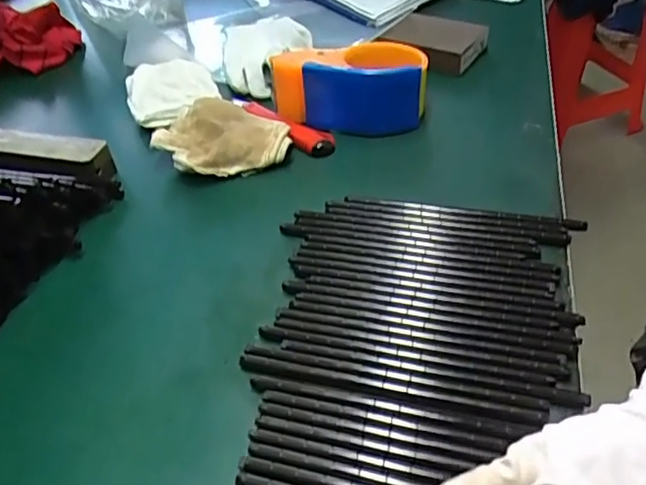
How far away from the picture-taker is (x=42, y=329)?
38.9cm

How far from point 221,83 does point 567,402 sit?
0.47 m

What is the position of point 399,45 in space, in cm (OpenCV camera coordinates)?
(7.1, -18.3, 54.2)

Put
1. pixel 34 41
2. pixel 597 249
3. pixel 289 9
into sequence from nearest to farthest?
pixel 34 41, pixel 289 9, pixel 597 249

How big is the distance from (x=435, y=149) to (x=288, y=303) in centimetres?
22.2

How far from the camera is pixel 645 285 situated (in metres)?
1.79

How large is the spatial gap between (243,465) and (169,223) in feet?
0.72

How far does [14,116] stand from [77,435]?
530 millimetres

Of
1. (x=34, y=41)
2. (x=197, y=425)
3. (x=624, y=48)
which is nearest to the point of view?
(x=197, y=425)

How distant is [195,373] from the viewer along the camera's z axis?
1.160 ft

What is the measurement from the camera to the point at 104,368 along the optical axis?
362mm

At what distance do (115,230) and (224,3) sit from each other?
1.919 ft

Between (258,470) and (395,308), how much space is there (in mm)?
129

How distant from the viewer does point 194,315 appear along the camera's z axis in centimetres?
38.5

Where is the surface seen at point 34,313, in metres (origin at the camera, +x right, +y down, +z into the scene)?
(-0.199, 0.049, 0.401)

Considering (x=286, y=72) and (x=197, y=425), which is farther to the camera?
(x=286, y=72)

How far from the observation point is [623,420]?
0.27m

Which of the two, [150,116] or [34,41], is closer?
[150,116]

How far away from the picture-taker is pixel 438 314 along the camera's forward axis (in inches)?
14.27

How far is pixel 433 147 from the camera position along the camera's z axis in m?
0.52

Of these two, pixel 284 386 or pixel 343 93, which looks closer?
pixel 284 386

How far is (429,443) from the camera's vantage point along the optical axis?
0.30 m

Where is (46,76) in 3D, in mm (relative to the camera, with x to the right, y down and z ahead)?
(-335, -201, 705)
